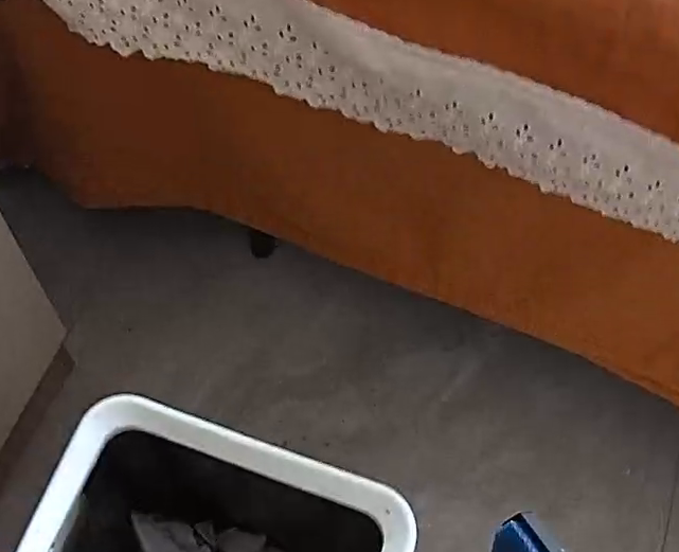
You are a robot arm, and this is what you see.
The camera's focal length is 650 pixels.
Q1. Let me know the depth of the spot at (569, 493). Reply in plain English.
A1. It's about 66.8 centimetres away.

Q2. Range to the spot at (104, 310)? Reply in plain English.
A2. Its depth is about 73.1 centimetres.

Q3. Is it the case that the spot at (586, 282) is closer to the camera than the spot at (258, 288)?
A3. Yes

